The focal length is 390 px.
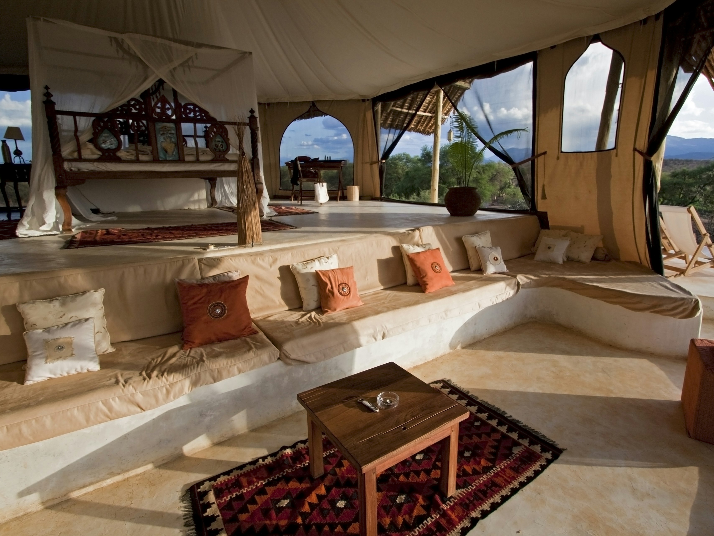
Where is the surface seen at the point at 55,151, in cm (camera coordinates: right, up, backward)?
(-298, 115, -397)

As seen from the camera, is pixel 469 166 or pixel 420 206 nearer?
pixel 469 166

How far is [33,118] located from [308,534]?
4596 millimetres

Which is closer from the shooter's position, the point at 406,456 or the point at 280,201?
the point at 406,456

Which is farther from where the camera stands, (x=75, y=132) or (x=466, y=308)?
(x=75, y=132)

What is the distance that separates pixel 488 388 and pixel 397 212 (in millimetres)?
3410

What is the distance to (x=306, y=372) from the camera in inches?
99.0

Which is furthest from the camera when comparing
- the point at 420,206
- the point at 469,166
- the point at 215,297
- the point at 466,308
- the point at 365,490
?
the point at 420,206

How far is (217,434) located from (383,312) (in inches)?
51.2

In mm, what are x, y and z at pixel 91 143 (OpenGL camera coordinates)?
(-2846, 1336, -4292)

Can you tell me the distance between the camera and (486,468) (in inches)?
77.2

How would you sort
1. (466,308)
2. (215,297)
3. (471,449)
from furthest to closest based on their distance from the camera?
(466,308) > (215,297) > (471,449)

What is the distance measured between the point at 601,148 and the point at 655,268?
1.42 m

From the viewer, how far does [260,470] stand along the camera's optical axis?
2005 millimetres

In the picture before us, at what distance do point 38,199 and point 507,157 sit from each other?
5420mm

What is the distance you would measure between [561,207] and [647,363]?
91.7 inches

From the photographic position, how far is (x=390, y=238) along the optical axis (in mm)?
3645

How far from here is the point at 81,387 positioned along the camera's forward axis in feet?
6.25

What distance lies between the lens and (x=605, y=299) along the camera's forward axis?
10.8 ft

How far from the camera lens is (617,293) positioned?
10.6ft

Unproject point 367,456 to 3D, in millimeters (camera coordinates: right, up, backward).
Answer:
(43, -707, -1457)

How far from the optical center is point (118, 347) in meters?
2.36

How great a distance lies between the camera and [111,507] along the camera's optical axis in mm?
1828
